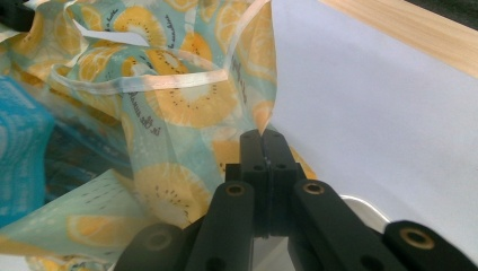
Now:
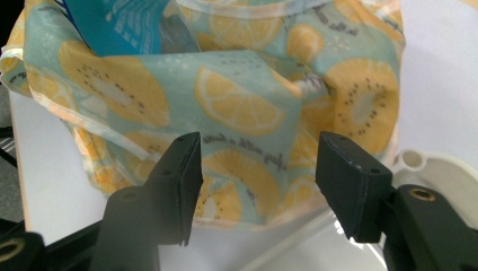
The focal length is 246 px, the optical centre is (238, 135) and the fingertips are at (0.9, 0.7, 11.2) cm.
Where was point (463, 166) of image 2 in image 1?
[368, 203]
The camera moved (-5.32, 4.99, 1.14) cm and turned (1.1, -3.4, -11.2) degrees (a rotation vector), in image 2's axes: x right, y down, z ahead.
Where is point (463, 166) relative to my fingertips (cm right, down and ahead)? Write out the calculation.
Match in image 1: (368, 203)
Lens distortion: small
Corrected for the turn = (368, 203) rotated by (-1.1, 3.4, 11.2) degrees = (371, 237)
Disparity in x = 371 - 463 = -92 px
Pixels from centre = 371 - 238 = 133 px
Depth = (focal length * move right - pixels from centre * move ahead) / disparity = (246 * (-5.32) - 133 * 1.14) / (-92) = (-1308.72 - 151.62) / (-92) = -1460.34 / (-92) = 15.9 cm
Right of the camera ≈ 14.7 cm
Down from the camera ≈ 2.0 cm
From the fingertips = (right, down, depth) - fingertips = (14.7, 2.0, 15.9) - (0.9, 0.7, 11.2) = (13.8, 1.3, 4.7) cm
Would the fingertips close on that exact spot? no
